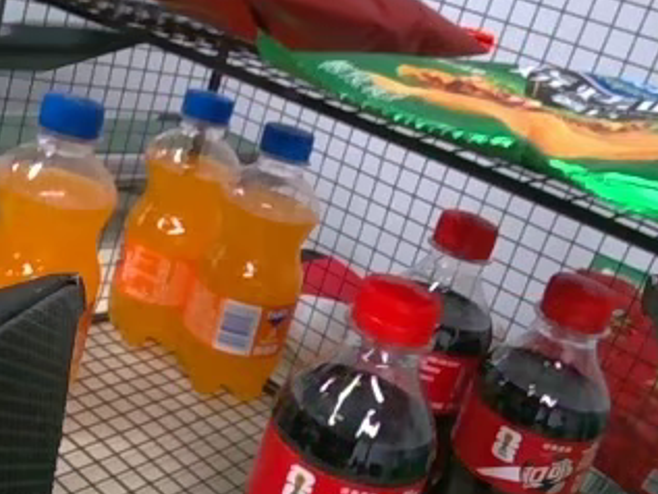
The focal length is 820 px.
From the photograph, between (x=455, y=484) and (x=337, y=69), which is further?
(x=455, y=484)

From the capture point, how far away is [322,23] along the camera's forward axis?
0.294 m

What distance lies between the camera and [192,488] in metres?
0.396

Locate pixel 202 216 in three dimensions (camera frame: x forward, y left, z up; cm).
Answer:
(46.8, 7.2, 1.7)

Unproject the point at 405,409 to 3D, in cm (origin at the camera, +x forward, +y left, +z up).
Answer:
(29.6, -2.8, -5.9)

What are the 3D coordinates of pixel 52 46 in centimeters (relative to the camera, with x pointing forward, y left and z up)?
(29.9, 10.2, 7.4)

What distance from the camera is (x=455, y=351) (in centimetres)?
38.9

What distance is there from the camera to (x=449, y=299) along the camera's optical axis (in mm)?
399

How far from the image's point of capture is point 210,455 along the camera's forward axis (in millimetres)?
421

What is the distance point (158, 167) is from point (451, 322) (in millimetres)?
194

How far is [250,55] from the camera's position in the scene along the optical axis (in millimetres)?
296

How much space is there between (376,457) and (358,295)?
0.187 ft

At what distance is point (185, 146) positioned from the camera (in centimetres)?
47.0

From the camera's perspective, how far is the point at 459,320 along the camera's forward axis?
0.394 metres

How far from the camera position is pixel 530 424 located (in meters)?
0.354

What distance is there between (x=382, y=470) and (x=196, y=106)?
0.255 metres

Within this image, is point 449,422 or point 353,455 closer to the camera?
point 353,455

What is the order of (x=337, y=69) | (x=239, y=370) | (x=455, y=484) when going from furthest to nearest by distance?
1. (x=239, y=370)
2. (x=455, y=484)
3. (x=337, y=69)

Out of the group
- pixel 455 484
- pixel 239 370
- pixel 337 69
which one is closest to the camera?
pixel 337 69

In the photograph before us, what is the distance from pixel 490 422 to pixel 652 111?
14.5 centimetres

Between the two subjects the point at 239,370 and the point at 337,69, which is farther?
the point at 239,370

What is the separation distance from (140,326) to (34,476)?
42.3 centimetres

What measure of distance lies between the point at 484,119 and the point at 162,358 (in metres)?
0.308
